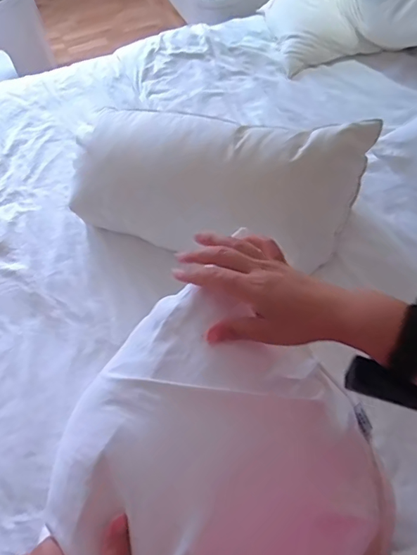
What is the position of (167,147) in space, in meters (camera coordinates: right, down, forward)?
(-0.087, -0.274, 0.922)

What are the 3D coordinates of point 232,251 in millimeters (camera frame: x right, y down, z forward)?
(24, -27, 446)

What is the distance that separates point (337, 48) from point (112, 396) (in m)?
1.481

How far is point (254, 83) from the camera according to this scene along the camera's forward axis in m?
1.487

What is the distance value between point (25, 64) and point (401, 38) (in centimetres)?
172.6

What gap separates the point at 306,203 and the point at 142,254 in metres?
0.396

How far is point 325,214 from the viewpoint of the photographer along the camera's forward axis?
105.0 centimetres

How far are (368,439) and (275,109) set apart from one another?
1171mm

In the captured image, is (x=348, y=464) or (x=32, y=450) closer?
(x=348, y=464)

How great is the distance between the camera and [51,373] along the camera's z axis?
3.176 feet

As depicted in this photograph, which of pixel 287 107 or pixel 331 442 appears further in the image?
pixel 287 107

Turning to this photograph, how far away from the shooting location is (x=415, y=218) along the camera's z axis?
1.141m

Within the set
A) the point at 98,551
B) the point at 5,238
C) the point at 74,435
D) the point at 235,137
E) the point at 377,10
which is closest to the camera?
the point at 98,551

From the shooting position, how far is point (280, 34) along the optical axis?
5.209 feet

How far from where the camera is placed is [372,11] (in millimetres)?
1399

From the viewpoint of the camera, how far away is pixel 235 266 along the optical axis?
44.1cm

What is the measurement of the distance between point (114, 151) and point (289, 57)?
883 mm

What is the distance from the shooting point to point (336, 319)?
411 millimetres

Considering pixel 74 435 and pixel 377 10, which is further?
pixel 377 10

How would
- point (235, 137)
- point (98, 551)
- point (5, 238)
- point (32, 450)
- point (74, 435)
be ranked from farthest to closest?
point (5, 238)
point (235, 137)
point (32, 450)
point (74, 435)
point (98, 551)

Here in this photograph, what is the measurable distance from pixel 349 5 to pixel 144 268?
1.155m

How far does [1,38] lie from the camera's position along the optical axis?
6.498ft

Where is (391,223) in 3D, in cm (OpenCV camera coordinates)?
(46.0, -13.8, 113.9)
